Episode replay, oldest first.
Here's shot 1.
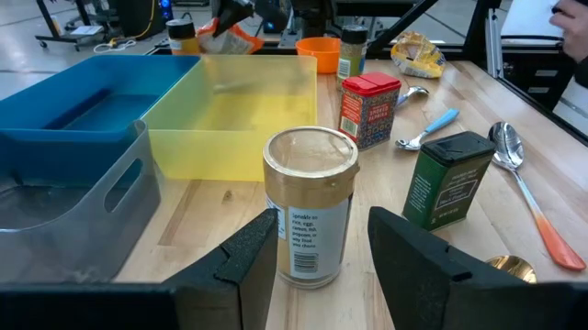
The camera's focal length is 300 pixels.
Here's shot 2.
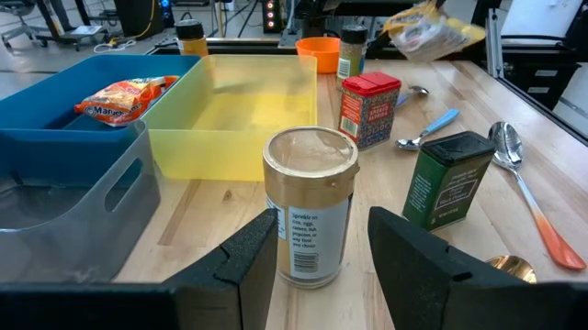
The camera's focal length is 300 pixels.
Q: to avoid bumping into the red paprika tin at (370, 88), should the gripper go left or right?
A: left
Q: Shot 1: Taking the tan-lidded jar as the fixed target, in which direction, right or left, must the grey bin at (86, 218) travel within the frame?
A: right
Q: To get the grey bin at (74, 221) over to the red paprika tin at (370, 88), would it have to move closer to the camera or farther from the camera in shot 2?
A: farther
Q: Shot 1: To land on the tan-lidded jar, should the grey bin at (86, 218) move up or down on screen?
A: up
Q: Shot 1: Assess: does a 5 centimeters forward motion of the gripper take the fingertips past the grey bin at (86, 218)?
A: no
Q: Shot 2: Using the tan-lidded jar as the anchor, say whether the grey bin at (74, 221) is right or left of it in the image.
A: left
